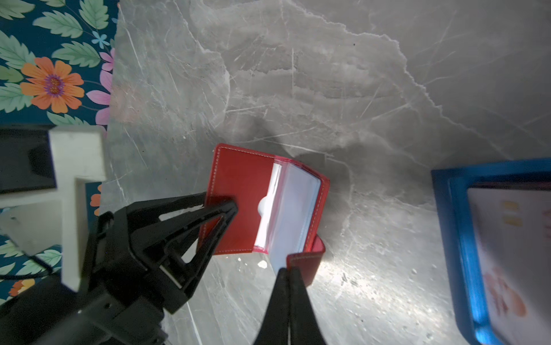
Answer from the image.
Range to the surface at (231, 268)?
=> roughly 9.8 in
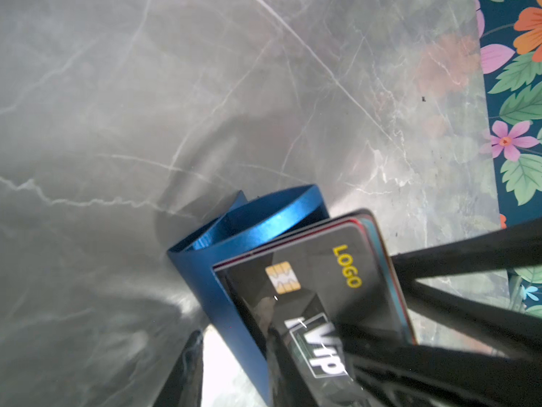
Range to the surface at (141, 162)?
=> roughly 3.3 in
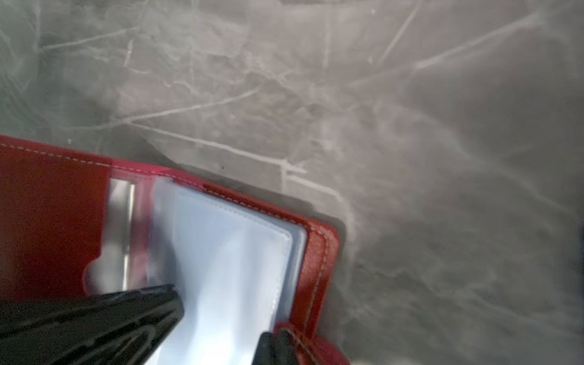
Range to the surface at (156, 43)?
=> roughly 4.4 in
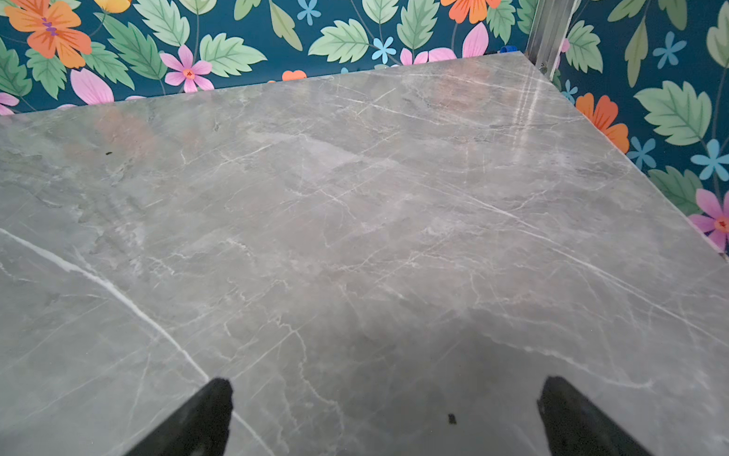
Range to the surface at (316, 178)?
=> roughly 10.9 in
